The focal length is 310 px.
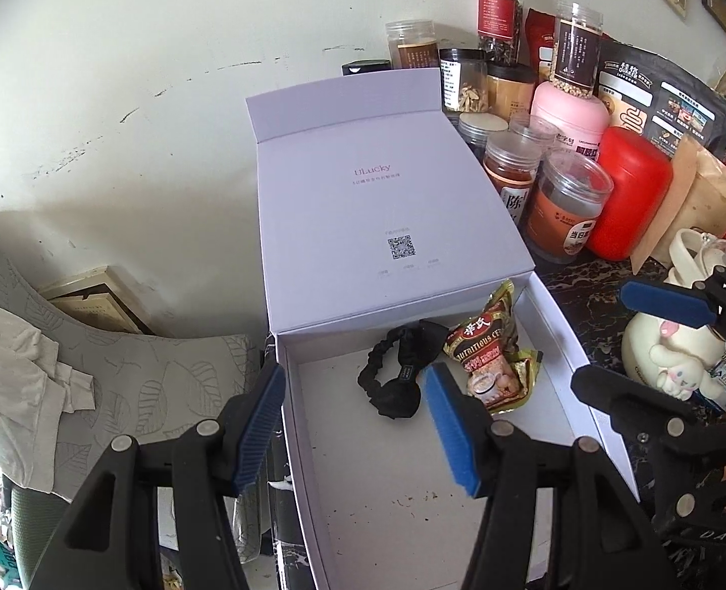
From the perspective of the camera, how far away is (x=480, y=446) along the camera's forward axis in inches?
2.90

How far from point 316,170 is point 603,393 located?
29.0 centimetres

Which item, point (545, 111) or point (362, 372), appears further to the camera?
point (545, 111)

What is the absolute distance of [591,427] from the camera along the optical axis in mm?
182

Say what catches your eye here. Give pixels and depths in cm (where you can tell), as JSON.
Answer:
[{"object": "grey leaf-patterned chair", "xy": [159, 377], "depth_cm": 56.1}, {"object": "black scrunchie", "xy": [396, 379], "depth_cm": 24.4}, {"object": "cream plush toy", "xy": [674, 356]}, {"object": "red container", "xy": [628, 200]}, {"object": "white box", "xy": [386, 493], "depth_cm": 19.9}, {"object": "pink tub", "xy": [570, 114], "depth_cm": 25.4}]

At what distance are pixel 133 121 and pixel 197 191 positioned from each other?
0.167 meters

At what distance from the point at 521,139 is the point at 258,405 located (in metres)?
0.340

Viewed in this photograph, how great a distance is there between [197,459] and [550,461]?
0.307ft

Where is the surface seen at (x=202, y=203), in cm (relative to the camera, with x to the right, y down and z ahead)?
(-27.0, -15.1, 45.5)

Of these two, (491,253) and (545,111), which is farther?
(545,111)

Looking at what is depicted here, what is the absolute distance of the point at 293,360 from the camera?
25.1 cm

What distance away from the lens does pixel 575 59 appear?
20.8 centimetres

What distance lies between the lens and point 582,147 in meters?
0.274

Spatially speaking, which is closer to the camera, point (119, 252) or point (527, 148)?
point (527, 148)

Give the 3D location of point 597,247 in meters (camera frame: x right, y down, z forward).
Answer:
(0.297, -0.057, 0.307)

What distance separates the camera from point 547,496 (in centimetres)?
17.8

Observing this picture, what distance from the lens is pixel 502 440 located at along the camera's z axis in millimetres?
73

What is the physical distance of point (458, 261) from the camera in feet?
0.795
